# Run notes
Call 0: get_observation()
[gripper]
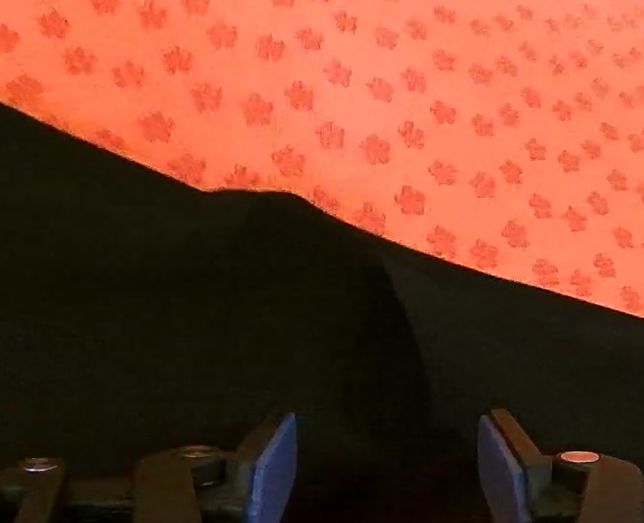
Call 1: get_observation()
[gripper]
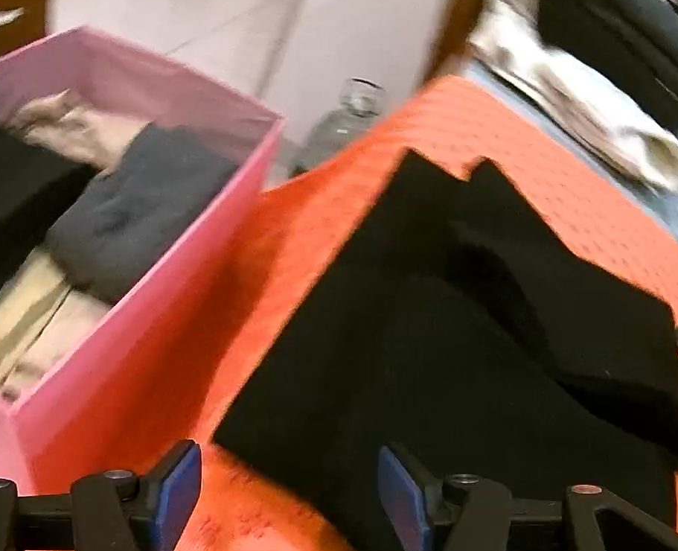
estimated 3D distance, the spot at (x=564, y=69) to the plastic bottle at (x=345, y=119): 81.5 centimetres
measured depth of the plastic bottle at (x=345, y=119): 131.8 centimetres
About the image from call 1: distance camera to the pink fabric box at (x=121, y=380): 40.4 centimetres
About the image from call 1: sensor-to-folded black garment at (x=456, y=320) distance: 26.9 centimetres
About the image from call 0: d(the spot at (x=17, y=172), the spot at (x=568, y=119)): 23.0 centimetres
